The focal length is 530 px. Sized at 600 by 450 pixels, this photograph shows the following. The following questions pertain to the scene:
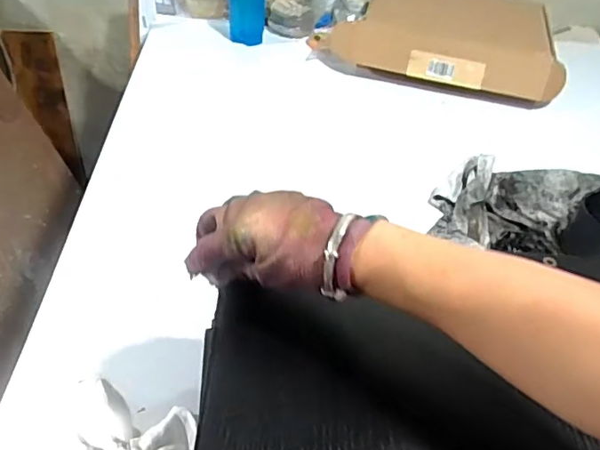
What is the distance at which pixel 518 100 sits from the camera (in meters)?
1.078

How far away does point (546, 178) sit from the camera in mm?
880

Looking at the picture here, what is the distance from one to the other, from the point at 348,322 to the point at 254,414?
139 mm

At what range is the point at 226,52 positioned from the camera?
1148mm

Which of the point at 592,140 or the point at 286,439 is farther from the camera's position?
the point at 592,140

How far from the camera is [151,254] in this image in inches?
28.04

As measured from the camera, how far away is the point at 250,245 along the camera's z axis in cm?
36.8

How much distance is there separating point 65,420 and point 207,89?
2.293 ft

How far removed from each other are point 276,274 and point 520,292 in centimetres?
15.6

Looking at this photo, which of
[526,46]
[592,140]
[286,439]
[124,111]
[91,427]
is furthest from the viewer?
[592,140]

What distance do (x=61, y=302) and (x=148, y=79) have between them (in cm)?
55.0

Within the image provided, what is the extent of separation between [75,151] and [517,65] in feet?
4.041

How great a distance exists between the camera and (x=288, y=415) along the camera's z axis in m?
0.353

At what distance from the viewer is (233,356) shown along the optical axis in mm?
388

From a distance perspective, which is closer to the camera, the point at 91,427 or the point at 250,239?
the point at 250,239

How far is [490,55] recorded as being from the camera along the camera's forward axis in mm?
1069

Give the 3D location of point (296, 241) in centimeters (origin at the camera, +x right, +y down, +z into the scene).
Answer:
(-0.3, 1.1, 36.4)

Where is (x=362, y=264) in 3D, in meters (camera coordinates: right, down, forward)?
(0.040, 0.026, 0.349)

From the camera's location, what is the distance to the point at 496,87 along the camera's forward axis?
1.051 meters

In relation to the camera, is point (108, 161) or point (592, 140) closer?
point (108, 161)

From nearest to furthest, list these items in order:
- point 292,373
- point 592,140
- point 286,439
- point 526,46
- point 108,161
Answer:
point 286,439 → point 292,373 → point 108,161 → point 526,46 → point 592,140

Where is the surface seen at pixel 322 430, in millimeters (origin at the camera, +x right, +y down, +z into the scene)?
(15, 137, 347)

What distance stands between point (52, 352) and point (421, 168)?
0.591 m
